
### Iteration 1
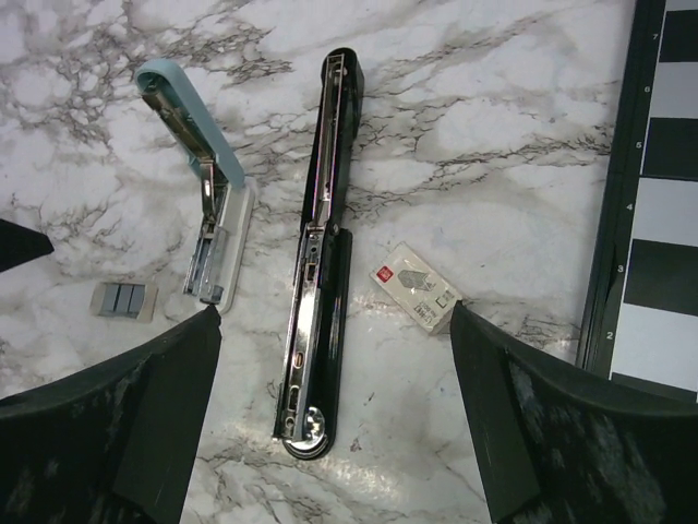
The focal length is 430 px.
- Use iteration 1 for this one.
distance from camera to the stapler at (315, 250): 28.2 cm.

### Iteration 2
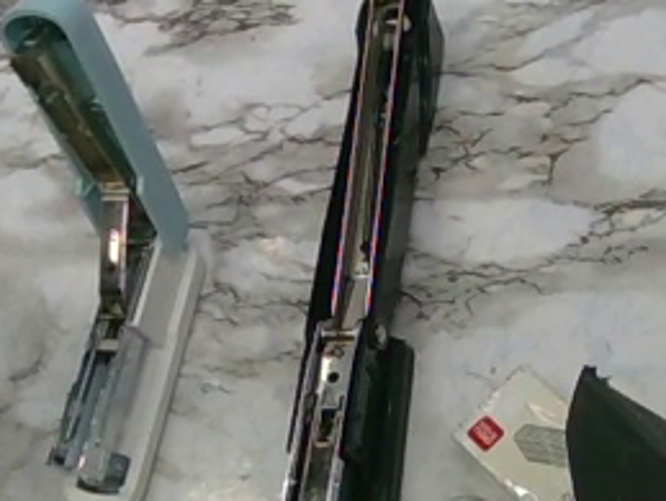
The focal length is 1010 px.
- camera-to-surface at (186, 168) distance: 41.3 cm.
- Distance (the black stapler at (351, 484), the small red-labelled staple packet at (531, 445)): 5.4 cm.
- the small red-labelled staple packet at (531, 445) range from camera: 28.9 cm.

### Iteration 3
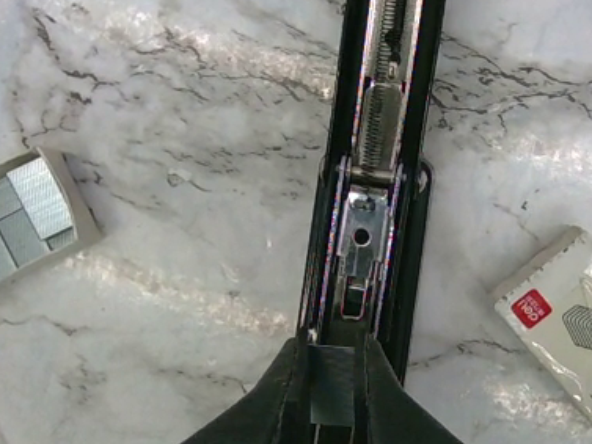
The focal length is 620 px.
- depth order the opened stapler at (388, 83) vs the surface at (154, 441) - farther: The surface at (154, 441).
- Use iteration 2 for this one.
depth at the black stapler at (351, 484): 29.7 cm.

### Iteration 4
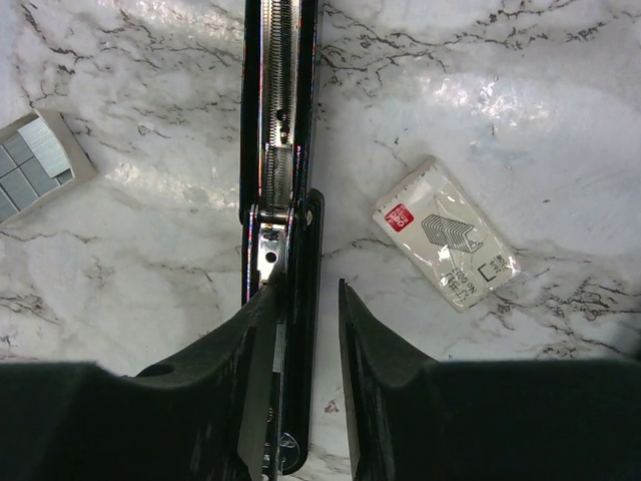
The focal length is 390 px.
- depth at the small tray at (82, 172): 15.9 cm.
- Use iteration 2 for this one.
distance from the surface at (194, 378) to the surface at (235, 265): 4.6 cm.
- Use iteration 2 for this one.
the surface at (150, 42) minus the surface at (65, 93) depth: 13.3 cm.
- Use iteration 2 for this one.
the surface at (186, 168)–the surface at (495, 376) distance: 16.2 cm.
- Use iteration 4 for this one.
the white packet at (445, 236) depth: 14.7 cm.
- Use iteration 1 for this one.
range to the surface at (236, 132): 36.9 cm.
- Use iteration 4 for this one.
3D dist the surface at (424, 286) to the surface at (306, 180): 7.0 cm.
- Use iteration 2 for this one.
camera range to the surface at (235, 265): 38.0 cm.
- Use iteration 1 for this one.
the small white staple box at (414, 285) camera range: 26.3 cm.
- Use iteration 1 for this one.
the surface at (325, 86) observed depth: 31.1 cm.
